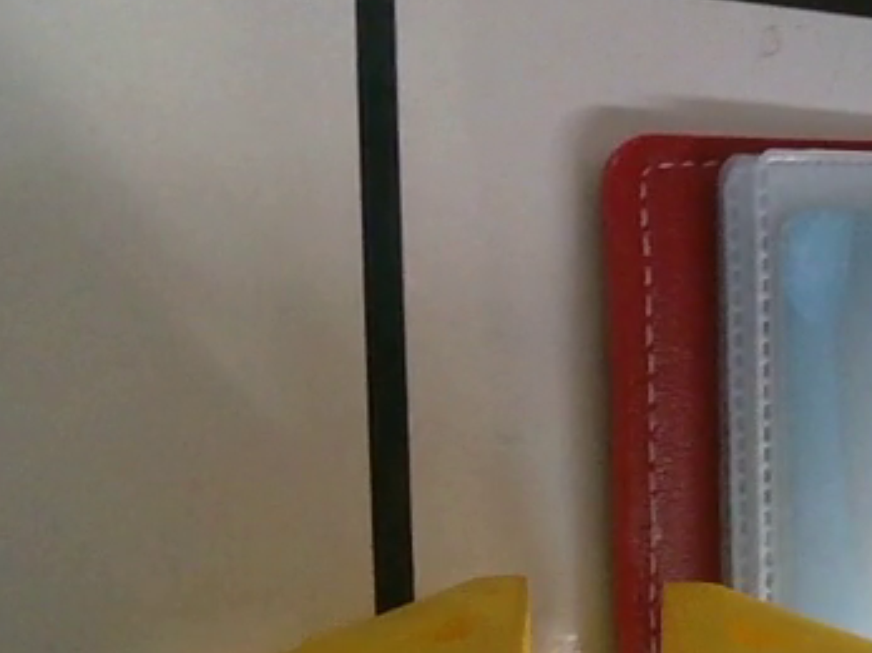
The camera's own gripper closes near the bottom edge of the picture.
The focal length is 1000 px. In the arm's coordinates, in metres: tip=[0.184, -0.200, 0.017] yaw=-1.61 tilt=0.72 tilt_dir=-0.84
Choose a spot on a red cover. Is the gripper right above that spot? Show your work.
Red cover: pixel (659, 174)
Spot straight below the gripper: (543, 602)
Error right in the picture: about 0.010 m
Error up in the picture: about 0.044 m
Picture right, in the arm's axes = (cos(yaw), sin(yaw)) = (cos(-1.61), sin(-1.61)) = (-0.039, -0.999)
Picture up, in the arm's axes = (-sin(yaw), cos(yaw)) = (0.999, -0.039)
Move = error right * picture right + error up * picture up = 0.010 * (-0.039, -0.999) + 0.044 * (0.999, -0.039) = (0.044, -0.012) m
Target = tip + move = (0.184, -0.200) + (0.044, -0.012) = (0.228, -0.212) m
Distance to move = sqrt(0.044^2 + (-0.012)^2) = 0.046 m
Lined up (within 0.02 m)? 0.046 >= 0.02, so no
